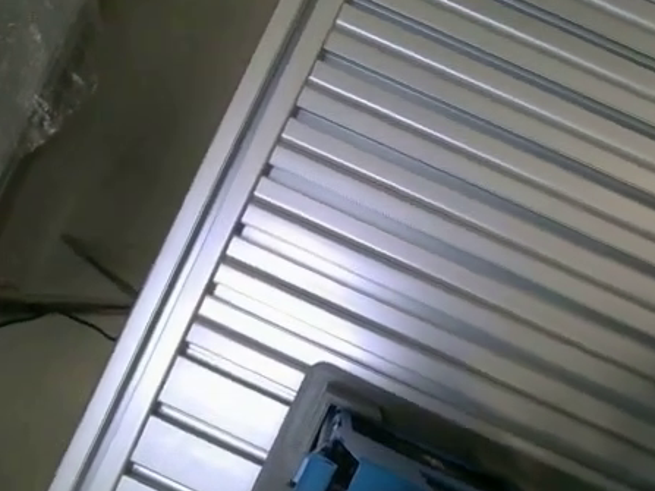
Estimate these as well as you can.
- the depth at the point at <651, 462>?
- 0.326 metres
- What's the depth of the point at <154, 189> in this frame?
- 1.237 metres
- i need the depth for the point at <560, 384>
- 0.335 metres
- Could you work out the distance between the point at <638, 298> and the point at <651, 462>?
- 0.098 metres
